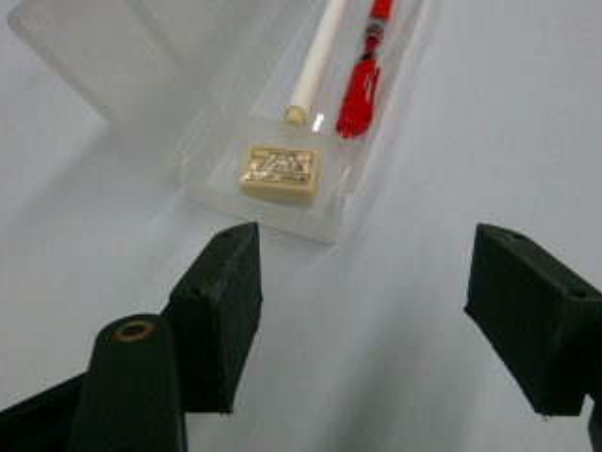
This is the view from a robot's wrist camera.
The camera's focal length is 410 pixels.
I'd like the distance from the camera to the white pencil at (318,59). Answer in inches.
about 8.5 inches
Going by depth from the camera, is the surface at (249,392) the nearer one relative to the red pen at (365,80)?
yep
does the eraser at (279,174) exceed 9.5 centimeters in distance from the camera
yep
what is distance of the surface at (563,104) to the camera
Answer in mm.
about 207 millimeters
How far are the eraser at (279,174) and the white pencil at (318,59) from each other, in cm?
about 7.7 centimeters
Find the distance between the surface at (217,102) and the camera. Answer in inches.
about 8.8 inches
